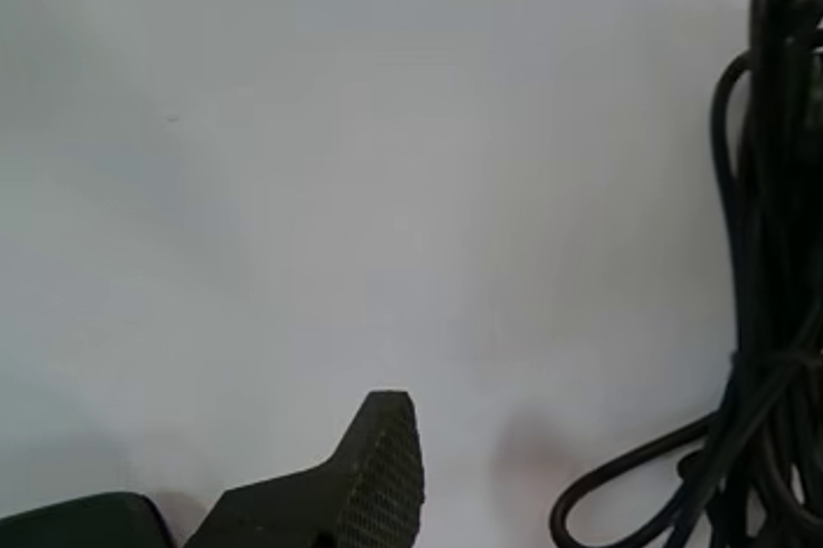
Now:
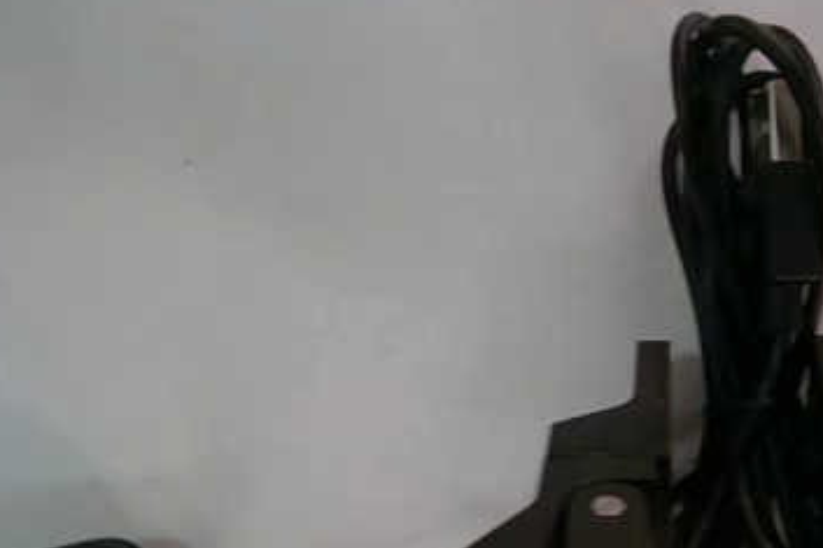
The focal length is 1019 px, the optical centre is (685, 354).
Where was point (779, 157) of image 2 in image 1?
moved
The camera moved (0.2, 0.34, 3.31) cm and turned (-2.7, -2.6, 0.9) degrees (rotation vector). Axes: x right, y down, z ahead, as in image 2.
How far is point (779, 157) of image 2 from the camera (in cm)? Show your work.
In image 1: it moved, so can't triangulate
Depth ≈ 16.7 cm
